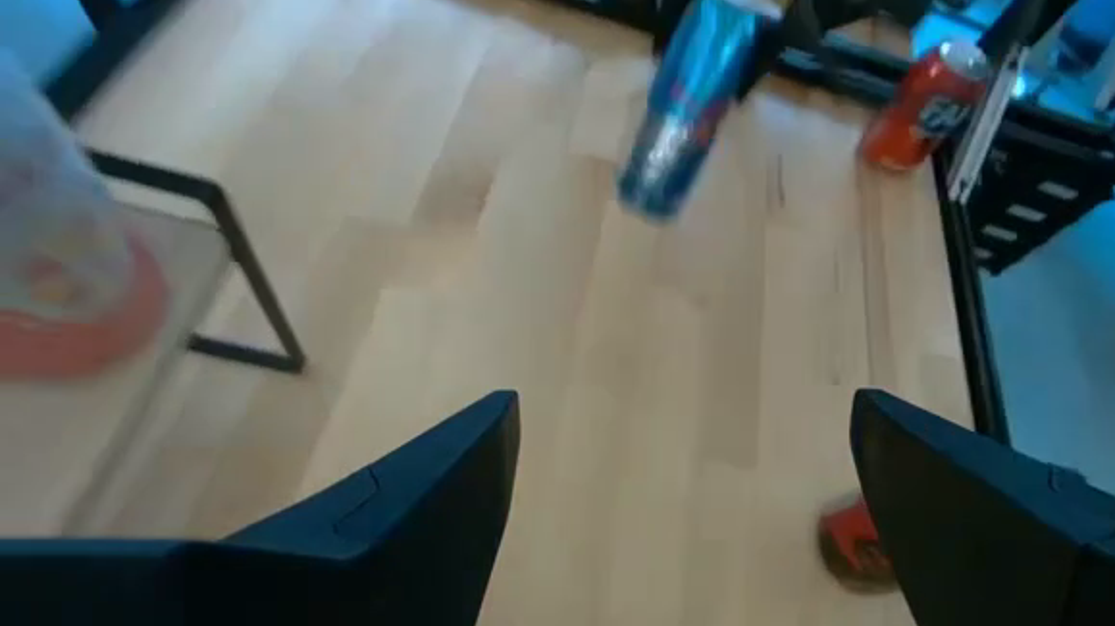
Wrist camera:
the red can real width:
0.06 m
